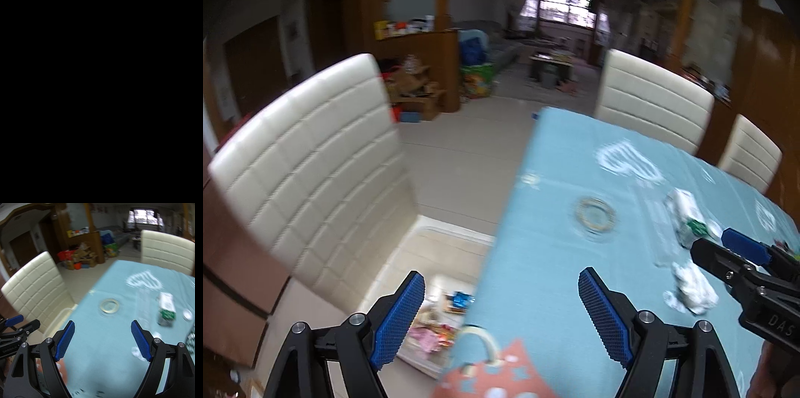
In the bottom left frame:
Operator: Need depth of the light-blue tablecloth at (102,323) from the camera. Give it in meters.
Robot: approximately 0.274 meters
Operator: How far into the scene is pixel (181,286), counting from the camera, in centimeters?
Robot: approximately 28.7 centimeters
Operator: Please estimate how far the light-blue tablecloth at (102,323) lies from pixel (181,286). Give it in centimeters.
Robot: approximately 39.0 centimeters
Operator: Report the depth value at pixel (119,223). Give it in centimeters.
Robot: approximately 394.3 centimeters
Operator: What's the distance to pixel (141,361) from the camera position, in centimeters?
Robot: approximately 17.1 centimeters
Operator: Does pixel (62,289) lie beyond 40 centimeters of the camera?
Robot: yep
